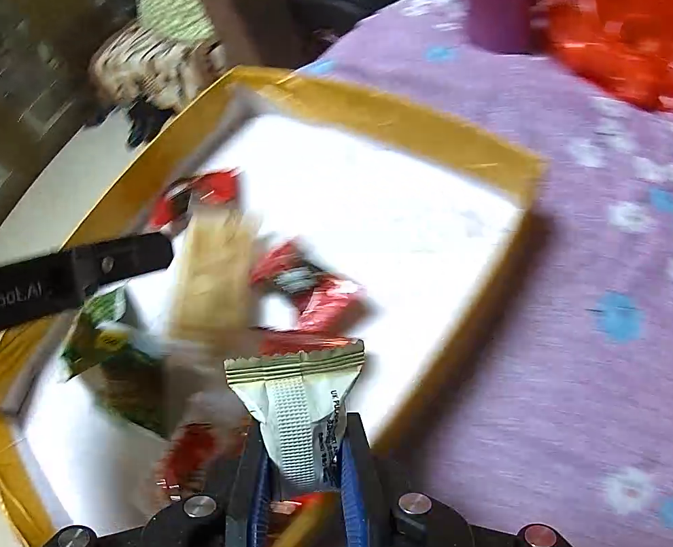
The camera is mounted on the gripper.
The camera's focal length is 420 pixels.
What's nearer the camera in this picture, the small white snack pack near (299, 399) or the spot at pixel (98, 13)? That's the small white snack pack near (299, 399).
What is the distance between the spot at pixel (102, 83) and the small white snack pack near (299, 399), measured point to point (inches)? roughly 101.6 in
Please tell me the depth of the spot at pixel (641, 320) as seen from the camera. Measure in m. The depth is 0.163 m.
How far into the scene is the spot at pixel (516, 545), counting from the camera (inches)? Depth: 2.4 in.
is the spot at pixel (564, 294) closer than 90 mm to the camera No.
